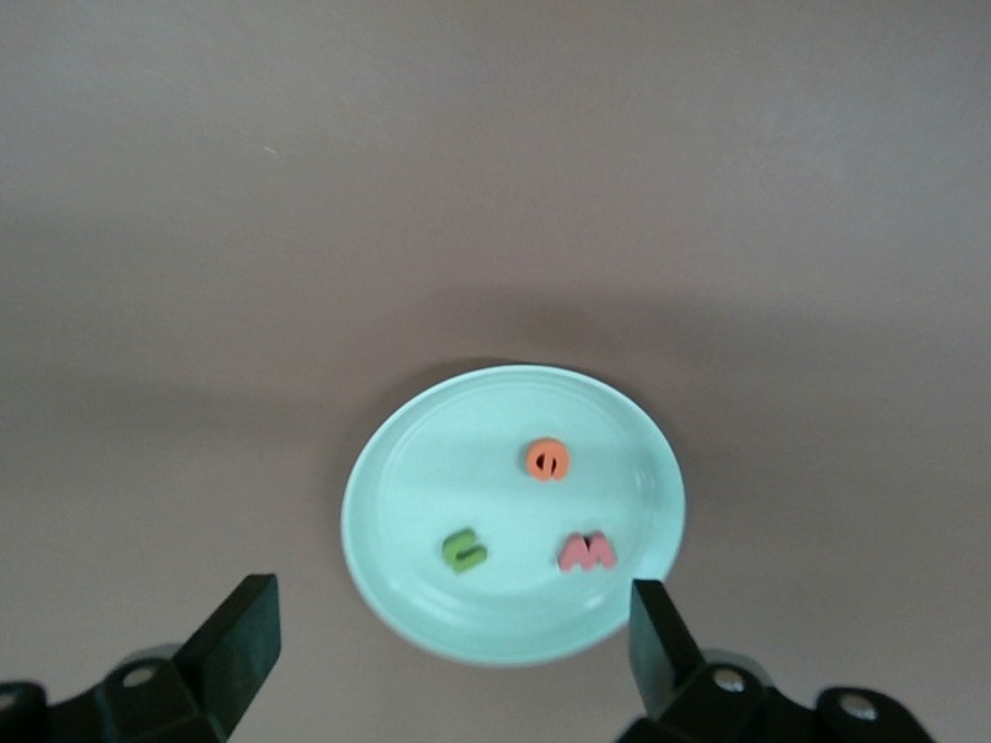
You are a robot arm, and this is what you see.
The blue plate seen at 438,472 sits 192 millimeters from the gripper's fingertips.
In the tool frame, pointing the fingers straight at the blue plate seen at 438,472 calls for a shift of 23 millimeters left and 21 millimeters down.
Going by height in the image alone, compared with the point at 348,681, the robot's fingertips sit higher.
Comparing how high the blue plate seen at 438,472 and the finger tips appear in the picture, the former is higher.
